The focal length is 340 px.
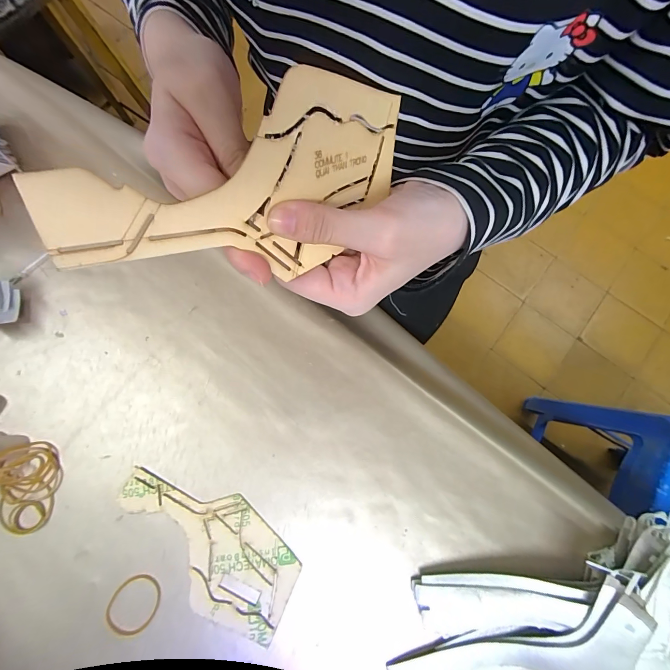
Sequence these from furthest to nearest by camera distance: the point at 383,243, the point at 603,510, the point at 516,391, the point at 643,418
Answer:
the point at 516,391 > the point at 643,418 > the point at 603,510 > the point at 383,243

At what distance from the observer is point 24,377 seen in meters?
0.309

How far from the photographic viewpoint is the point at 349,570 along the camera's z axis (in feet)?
0.927

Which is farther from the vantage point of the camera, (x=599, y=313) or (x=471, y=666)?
(x=599, y=313)

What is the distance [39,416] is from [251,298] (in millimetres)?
215

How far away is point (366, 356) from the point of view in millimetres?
319

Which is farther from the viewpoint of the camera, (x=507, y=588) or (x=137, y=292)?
(x=137, y=292)

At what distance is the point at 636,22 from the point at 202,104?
0.780ft

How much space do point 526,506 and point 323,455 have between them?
183 mm

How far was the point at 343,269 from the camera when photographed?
185mm

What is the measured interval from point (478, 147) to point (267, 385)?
254mm

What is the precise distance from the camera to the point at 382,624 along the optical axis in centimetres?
27.4

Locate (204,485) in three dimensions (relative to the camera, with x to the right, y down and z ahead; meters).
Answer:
(-0.114, 0.131, 0.293)

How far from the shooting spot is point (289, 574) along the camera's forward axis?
0.279 meters

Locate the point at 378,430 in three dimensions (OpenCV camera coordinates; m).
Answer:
(0.039, 0.086, 0.303)

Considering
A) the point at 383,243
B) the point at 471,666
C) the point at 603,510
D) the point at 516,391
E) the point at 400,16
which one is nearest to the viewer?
the point at 383,243

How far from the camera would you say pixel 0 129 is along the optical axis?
34.7cm

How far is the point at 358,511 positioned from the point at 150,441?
194 millimetres

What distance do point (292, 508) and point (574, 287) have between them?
121.7 centimetres

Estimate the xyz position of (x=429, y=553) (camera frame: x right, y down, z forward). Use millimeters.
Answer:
(81, 186, 287)

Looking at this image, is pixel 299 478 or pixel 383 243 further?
pixel 299 478

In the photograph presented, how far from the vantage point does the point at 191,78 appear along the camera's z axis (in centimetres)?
15.6

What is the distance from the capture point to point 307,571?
0.921 feet
